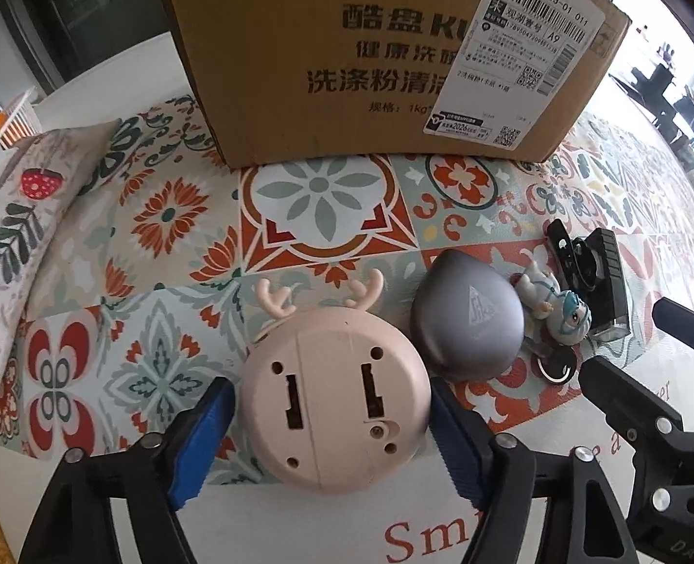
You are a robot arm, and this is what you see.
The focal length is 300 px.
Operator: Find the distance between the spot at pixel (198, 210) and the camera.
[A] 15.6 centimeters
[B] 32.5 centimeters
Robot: A
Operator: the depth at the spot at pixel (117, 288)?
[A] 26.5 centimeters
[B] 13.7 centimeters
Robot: B
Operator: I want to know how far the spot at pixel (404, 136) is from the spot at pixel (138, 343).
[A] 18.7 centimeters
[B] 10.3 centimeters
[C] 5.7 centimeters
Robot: A
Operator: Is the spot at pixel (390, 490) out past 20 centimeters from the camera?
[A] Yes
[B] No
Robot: B
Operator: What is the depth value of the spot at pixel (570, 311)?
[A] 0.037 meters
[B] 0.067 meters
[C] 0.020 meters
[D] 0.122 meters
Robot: D
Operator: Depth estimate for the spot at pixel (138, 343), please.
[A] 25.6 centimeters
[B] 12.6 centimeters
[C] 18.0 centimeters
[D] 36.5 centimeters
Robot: B
